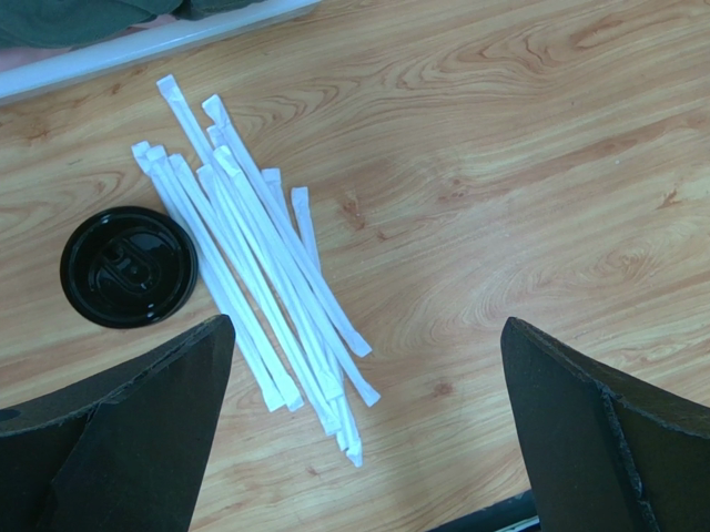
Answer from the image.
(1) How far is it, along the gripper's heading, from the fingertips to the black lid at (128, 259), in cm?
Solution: 15.5 centimeters
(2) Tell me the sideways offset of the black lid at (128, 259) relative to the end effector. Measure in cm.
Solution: left: 18.5 centimeters
